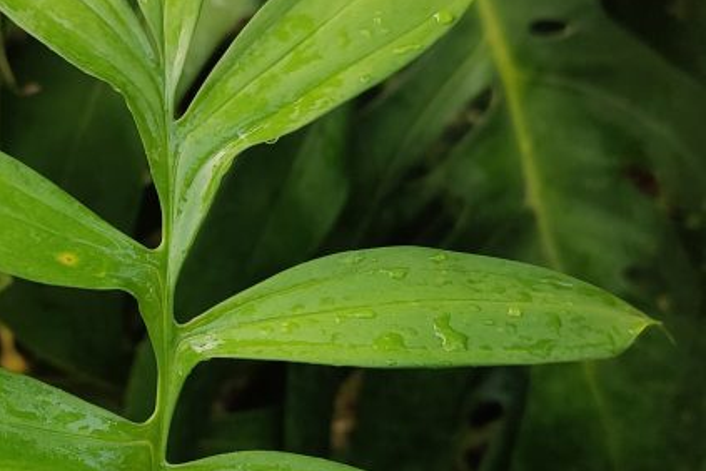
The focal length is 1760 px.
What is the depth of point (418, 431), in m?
0.596
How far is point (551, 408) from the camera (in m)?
0.568
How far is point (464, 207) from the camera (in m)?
0.586
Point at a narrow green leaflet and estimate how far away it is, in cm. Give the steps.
Pixel: (416, 313)
Edge pixels: (189, 326), (646, 318)
Apparent size = sqrt((646 - 189)**2 + (326 - 318)**2) = 457 px
Physical size ~ 8.4 cm
Depth = focal length * physical size / apparent size = 1760 * 8.4 / 457 = 32.4 cm
